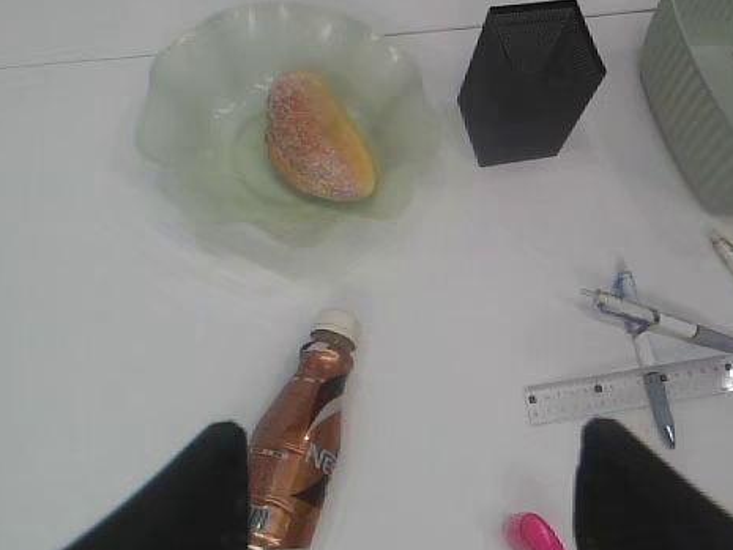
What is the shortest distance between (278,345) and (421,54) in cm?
30.0

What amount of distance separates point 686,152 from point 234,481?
612mm

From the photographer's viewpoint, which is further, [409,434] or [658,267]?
[658,267]

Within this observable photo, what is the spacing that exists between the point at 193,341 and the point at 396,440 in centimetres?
15.9

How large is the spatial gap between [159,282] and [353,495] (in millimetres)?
206

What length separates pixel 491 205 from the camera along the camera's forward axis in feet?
2.061

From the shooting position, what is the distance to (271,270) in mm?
583

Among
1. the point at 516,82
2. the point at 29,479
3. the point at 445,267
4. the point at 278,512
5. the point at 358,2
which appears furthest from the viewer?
the point at 358,2

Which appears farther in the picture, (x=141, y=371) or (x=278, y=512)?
(x=141, y=371)

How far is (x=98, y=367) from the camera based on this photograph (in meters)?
0.540

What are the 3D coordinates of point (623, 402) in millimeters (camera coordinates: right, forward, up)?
(189, 566, -94)

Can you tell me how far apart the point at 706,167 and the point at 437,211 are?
0.219 metres

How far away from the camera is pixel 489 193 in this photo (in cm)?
63.3

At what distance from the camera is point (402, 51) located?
62.1 centimetres

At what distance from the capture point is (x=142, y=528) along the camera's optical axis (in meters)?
0.088

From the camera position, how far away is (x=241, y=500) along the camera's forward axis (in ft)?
0.376

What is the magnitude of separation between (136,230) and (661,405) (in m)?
0.408

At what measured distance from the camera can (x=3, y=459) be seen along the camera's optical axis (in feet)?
1.670

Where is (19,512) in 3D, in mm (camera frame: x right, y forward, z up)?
(-215, 497, -148)

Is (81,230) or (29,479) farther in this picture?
(81,230)

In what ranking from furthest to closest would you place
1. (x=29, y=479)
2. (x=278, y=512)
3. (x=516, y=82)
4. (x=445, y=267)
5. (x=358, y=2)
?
(x=358, y=2)
(x=445, y=267)
(x=516, y=82)
(x=29, y=479)
(x=278, y=512)

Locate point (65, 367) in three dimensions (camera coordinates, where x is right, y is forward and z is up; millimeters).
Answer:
(-203, 537, -63)

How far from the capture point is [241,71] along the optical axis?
627mm
